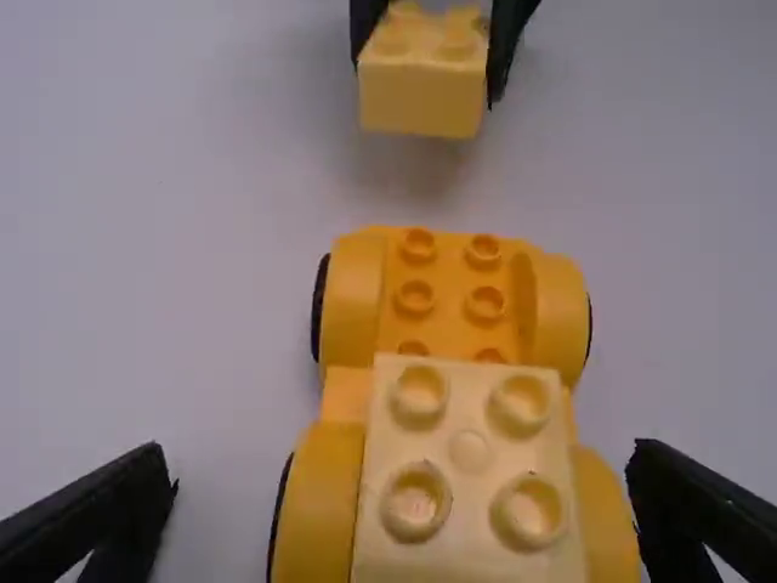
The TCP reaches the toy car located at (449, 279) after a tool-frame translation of twelve millimetres right, twenty-five millimetres up and thirty-six millimetres forward.
